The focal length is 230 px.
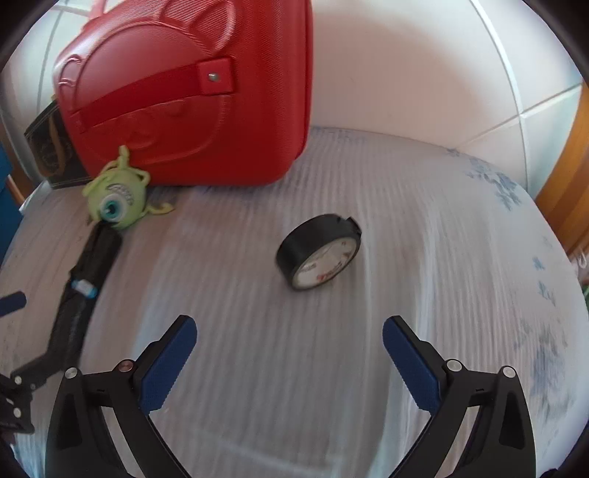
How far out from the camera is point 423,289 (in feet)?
0.552

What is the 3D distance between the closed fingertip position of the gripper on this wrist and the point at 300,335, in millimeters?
35

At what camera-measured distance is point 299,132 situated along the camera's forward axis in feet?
0.595

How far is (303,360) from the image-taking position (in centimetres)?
14.3

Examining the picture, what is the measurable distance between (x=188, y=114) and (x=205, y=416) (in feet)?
0.748

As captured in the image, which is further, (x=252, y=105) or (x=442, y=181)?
(x=442, y=181)

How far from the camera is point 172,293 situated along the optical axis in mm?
170

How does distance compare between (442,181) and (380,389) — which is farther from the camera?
(442,181)

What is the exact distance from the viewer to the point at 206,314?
162 mm

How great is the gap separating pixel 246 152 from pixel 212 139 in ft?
0.102

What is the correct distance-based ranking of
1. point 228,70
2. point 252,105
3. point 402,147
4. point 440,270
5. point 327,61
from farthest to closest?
point 402,147
point 327,61
point 440,270
point 252,105
point 228,70

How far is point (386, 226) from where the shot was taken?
0.692ft

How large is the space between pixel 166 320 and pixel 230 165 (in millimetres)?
143

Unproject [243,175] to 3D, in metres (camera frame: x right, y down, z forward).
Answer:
(-0.043, -0.068, 0.194)

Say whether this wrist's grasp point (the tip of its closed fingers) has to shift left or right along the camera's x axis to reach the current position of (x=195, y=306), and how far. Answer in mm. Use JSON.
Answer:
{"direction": "left", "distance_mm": 77}

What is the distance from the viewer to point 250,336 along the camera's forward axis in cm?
15.4

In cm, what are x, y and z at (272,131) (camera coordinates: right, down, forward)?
(-1.4, -9.2, 15.6)

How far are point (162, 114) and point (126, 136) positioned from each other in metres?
0.058

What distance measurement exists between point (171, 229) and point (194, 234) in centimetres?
3.0

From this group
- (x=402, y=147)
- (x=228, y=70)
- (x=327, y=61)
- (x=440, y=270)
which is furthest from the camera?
(x=402, y=147)

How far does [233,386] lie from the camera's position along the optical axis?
13.2 centimetres

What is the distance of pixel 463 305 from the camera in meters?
0.157

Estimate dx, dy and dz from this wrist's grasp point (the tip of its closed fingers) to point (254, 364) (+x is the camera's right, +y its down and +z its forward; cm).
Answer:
(-2.6, 4.3, 1.3)

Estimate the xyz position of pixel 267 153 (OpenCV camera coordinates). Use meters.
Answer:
(-0.019, -0.080, 0.173)

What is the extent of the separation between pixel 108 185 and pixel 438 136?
0.481m

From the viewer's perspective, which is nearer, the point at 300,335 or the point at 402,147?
the point at 300,335

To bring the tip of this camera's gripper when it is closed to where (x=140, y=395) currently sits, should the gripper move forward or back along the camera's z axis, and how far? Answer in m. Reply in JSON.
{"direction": "back", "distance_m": 0.077}
